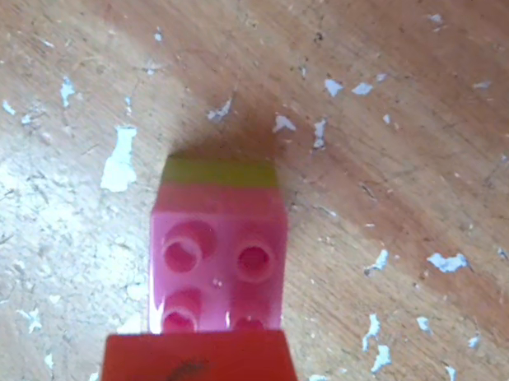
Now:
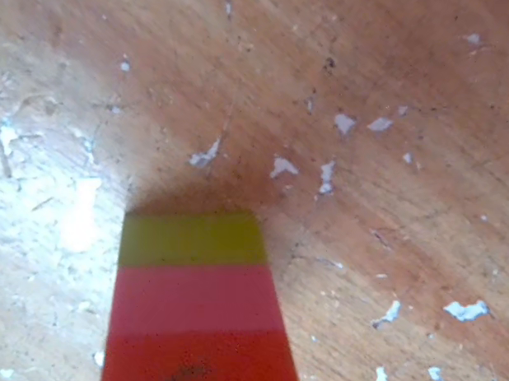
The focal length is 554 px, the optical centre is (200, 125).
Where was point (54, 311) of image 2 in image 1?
[95, 244]
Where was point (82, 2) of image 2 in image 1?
out of view
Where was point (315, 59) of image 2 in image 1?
[307, 33]
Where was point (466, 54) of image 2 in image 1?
[431, 31]
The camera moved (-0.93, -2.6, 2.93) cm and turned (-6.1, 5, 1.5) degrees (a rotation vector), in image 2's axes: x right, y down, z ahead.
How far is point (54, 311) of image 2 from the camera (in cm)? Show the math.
In image 1: (95, 244)
Lens distortion: small, but non-square pixels can throw off triangulation
Estimated depth ~ 13.5 cm
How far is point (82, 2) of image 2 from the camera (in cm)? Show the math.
In image 1: out of view, so can't triangulate
Estimated depth ~ 11.0 cm
